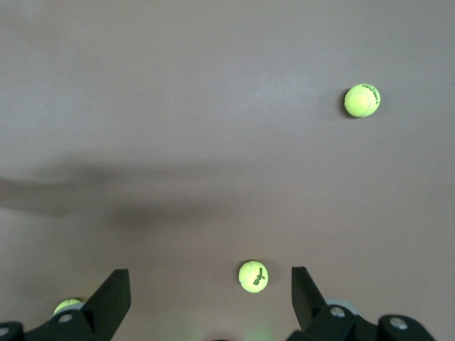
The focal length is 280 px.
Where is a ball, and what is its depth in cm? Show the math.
Pixel: (362, 99)
Edge pixels: (350, 89), (373, 111)
Span in pixels = sqrt((373 - 350)^2 + (111 - 89)^2) = 32 px
Actual span: about 6.4 cm
Distance from the camera = focal length * actual span / span in pixels = 280 * 6.4 / 32 = 56.0 cm
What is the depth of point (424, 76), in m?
0.58
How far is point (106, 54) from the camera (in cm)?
58.7
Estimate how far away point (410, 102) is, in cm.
58.9
